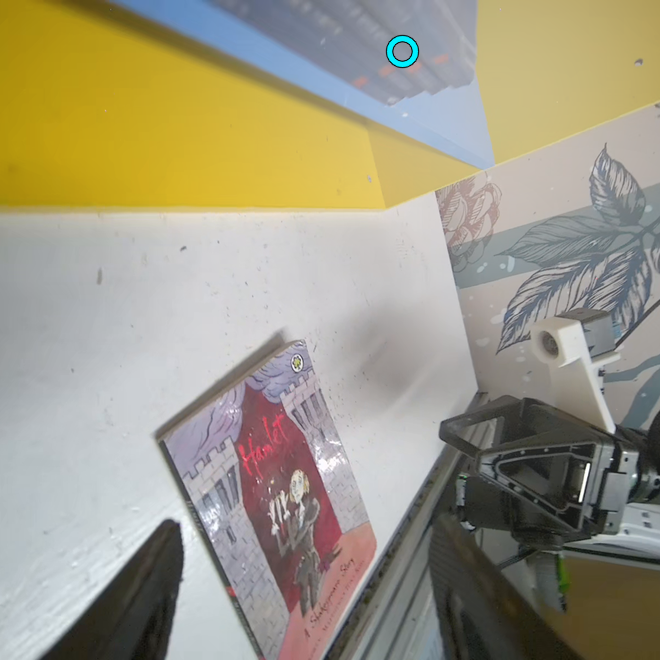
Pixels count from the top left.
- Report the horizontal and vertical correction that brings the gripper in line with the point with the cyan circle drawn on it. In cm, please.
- Right by 3 centimetres, then up by 11 centimetres
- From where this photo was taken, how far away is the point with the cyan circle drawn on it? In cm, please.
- About 12 centimetres
